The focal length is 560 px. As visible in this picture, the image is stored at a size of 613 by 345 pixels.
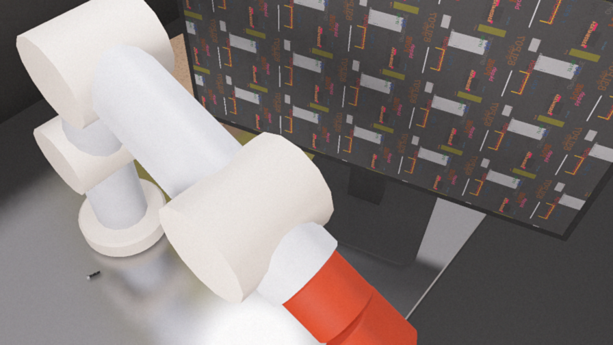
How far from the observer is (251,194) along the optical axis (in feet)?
1.413

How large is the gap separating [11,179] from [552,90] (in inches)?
32.69

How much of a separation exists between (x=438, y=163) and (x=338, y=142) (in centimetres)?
14.6

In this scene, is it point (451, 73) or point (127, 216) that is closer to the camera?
point (451, 73)

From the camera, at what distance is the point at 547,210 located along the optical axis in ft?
2.439

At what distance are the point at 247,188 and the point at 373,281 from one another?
0.445m

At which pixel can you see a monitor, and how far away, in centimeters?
(420, 105), 70.4 centimeters

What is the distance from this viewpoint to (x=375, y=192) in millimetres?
882

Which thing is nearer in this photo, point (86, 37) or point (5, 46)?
point (86, 37)

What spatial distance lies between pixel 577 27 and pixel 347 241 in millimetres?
444

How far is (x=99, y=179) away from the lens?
71.4cm

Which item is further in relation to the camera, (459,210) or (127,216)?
(459,210)

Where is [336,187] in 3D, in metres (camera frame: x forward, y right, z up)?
(0.923, 0.049, -0.025)

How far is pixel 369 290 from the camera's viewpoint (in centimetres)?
46.4

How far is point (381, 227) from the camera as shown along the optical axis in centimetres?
87.5

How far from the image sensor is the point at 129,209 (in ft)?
2.653

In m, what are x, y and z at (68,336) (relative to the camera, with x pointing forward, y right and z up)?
(0.762, -0.325, -0.223)

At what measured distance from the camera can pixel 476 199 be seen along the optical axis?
2.574ft
